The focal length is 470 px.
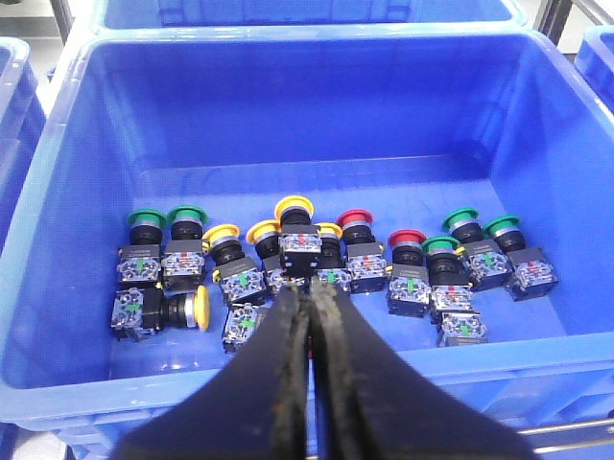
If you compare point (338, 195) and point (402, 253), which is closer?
point (402, 253)

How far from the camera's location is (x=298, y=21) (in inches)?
29.50

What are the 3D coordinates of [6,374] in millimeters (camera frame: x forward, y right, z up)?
(231, -147, -81)

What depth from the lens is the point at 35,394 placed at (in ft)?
0.72

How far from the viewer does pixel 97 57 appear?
0.41m

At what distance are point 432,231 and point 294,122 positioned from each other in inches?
7.34

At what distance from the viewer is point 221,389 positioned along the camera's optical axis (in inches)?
2.89

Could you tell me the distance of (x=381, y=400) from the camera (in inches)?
2.69

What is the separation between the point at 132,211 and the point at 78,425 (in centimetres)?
27.6

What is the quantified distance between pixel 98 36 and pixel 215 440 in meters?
0.43

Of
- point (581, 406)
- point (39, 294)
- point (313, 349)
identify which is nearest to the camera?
point (313, 349)

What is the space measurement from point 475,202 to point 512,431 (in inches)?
19.29

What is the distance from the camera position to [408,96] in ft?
1.61

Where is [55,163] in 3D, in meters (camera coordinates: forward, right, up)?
(0.316, -0.168, 0.030)

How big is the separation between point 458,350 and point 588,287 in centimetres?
21.6

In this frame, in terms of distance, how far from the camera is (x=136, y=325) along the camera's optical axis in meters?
0.39

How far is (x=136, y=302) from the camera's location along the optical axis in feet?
1.29

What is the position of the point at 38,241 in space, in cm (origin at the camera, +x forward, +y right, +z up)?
(28.3, -16.0, -1.9)

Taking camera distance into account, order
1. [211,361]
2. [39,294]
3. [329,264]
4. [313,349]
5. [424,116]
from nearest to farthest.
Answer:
[313,349], [39,294], [211,361], [329,264], [424,116]

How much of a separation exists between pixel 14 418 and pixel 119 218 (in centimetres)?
24.9

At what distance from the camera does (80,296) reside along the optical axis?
13.29 inches

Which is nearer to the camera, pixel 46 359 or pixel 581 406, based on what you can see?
pixel 46 359

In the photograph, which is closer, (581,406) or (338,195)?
(581,406)
